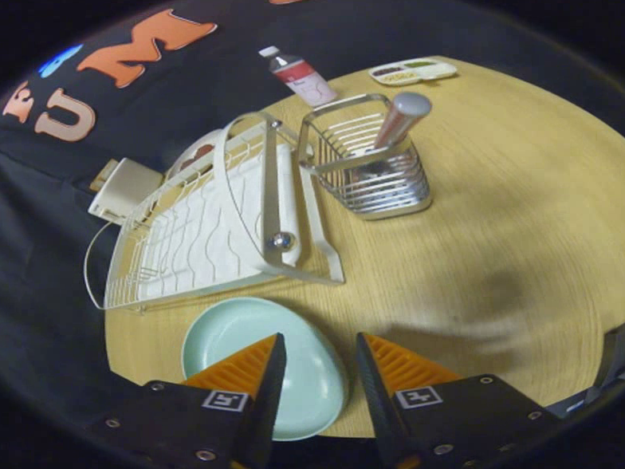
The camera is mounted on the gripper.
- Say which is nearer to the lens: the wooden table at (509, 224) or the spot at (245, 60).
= wooden table at (509, 224)
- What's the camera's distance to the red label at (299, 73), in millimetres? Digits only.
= 349
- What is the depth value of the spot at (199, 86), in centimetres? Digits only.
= 52.6
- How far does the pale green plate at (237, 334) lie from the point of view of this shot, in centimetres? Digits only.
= 27.0
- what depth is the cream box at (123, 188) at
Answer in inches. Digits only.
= 21.1
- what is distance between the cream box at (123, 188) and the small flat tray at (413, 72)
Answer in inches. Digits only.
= 27.4
